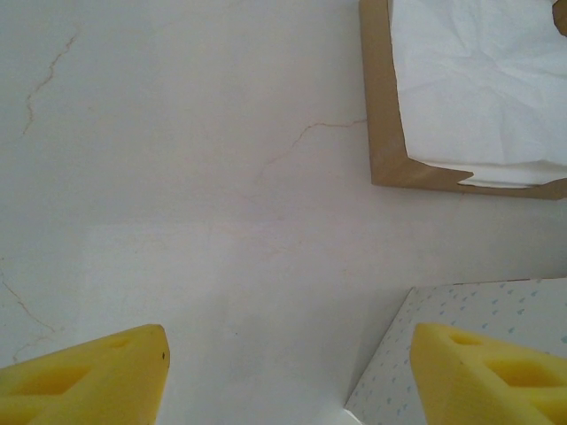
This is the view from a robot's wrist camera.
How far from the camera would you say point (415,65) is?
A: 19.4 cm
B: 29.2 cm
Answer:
B
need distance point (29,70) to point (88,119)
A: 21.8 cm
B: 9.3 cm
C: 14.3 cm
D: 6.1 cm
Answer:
D
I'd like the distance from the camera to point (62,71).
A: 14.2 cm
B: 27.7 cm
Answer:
B
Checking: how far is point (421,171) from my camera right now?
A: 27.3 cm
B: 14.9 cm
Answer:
A
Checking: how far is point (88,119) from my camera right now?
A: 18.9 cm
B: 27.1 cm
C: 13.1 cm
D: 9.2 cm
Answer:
B
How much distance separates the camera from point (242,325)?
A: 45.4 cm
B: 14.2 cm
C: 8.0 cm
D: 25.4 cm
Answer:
D
